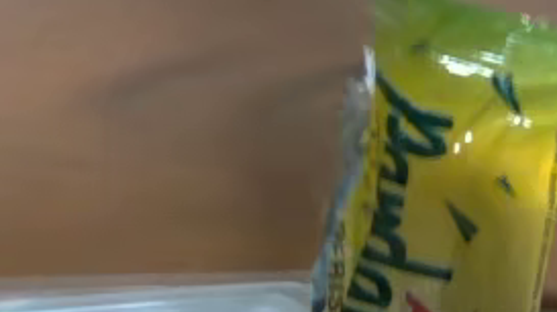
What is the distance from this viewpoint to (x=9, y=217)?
1.076 feet

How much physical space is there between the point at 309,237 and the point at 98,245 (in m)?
0.104

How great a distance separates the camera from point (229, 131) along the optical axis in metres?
0.352

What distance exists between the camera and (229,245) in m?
0.326

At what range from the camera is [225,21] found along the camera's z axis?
1.246 ft

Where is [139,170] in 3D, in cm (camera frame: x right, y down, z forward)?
(-7.1, 0.8, 34.1)

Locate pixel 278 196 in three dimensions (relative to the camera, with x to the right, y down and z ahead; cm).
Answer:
(0.0, 2.1, 33.7)

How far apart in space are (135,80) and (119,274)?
0.107m

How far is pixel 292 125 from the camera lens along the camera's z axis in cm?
35.4

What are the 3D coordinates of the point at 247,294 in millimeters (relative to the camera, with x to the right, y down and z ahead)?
(-15, 67, 313)

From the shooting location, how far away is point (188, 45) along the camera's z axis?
0.373 metres

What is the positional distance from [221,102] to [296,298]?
11.3cm

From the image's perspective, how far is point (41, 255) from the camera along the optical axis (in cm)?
32.0

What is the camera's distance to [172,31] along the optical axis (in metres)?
0.376

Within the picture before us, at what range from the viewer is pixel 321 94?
0.363 metres
